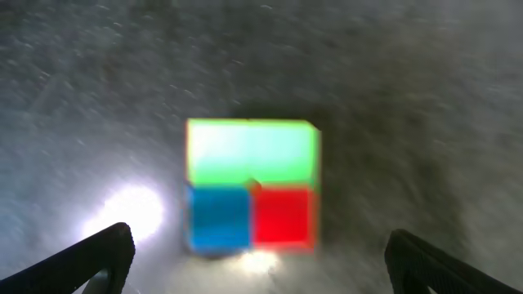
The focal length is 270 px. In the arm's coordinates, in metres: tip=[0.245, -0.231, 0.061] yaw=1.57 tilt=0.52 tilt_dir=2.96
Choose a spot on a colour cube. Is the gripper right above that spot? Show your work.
Colour cube: at (253, 159)
Spot straight below the gripper: (259, 228)
Error right in the picture ≈ -0.003 m
Error up in the picture ≈ 0.027 m
Picture right, in the arm's axes = (cos(yaw), sin(yaw)) = (cos(1.57), sin(1.57)) = (0.001, 1.000)
Picture up, in the arm's axes = (-sin(yaw), cos(yaw)) = (-1.000, 0.001)
Move = error right × picture right + error up × picture up = -0.003 × (0.001, 1.000) + 0.027 × (-1.000, 0.001) = (-0.027, -0.003) m
Target = tip + move = (0.245, -0.231) + (-0.027, -0.003) = (0.218, -0.234) m
Distance to move = √((-0.027)² + (-0.003)²) = 0.027 m
Lined up (within 0.02 m)? 0.027 ≥ 0.02, so no
